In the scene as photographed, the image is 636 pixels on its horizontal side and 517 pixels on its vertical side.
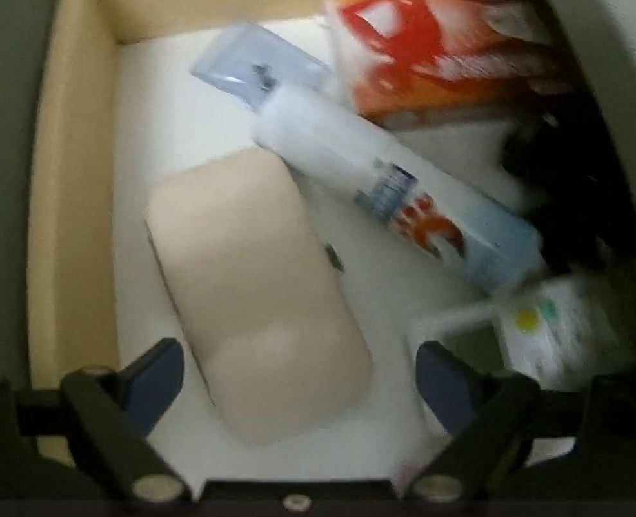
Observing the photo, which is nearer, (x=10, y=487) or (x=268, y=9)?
(x=10, y=487)

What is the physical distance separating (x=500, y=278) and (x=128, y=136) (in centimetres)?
18.6

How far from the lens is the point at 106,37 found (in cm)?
20.9

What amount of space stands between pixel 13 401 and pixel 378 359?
0.150 metres

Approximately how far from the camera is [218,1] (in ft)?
0.716

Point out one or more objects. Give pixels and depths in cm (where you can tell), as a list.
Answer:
- orange-and-white carton [442, 52]: 21.7 cm
- beige rounded case [256, 298]
- white cylindrical tube [391, 188]
- small clear plastic packet [256, 69]

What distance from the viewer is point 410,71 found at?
21.4 centimetres

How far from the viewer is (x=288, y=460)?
18.7 centimetres

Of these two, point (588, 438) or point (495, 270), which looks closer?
point (588, 438)

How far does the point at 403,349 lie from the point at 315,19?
17.8 centimetres

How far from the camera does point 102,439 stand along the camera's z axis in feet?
0.223

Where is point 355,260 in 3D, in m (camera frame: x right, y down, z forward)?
(0.016, 0.001, 0.207)

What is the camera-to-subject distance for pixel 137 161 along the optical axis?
0.216 meters

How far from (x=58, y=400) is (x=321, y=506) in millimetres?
59

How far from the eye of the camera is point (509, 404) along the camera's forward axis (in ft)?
0.262

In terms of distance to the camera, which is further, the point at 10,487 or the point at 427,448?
the point at 427,448

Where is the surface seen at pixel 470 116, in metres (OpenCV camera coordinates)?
(0.077, -0.070, 0.222)

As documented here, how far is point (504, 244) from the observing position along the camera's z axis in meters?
0.183
